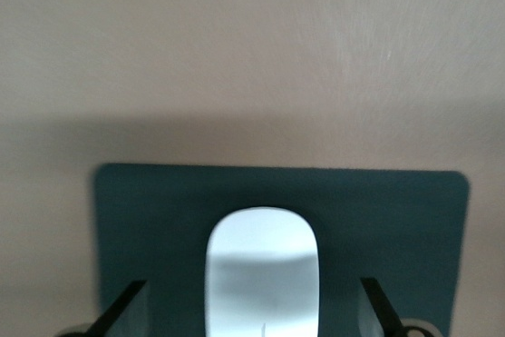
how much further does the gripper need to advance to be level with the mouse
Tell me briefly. 0.6 inches or so.
